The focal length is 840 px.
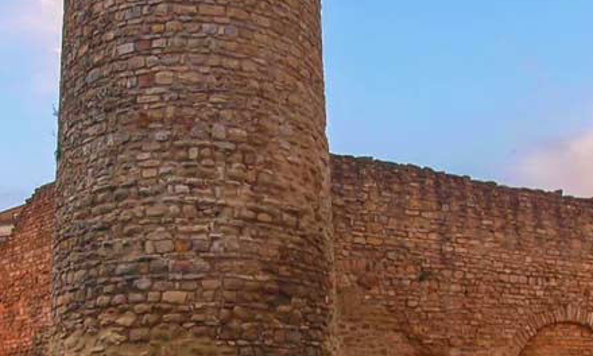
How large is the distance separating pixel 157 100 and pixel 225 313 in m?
2.73

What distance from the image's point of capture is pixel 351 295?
14.7m

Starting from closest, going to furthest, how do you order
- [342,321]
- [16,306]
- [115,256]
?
[115,256] < [342,321] < [16,306]

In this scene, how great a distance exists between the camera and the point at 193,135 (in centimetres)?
1018

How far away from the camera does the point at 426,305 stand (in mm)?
15556

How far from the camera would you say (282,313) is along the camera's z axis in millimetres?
10075

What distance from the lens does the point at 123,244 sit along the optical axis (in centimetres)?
997

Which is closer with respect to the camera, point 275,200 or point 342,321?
point 275,200

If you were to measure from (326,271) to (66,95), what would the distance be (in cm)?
420

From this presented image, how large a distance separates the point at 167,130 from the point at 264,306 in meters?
2.43

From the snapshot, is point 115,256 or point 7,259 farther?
point 7,259

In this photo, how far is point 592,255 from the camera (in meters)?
18.5

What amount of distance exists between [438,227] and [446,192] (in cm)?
82

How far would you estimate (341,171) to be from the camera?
50.2ft

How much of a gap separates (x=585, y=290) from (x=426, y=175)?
4.69 meters

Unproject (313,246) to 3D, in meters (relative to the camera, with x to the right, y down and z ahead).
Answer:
(0.21, 0.88, 10.80)

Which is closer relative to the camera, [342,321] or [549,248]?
[342,321]

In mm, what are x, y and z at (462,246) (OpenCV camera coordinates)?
(3244, 1331, 16425)

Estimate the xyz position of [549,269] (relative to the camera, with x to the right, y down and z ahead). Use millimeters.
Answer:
(5279, 1906, 17612)

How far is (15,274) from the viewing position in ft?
58.6

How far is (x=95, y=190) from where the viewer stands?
34.0 feet

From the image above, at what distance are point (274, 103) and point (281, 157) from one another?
0.71m

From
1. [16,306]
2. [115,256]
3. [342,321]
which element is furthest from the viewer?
[16,306]
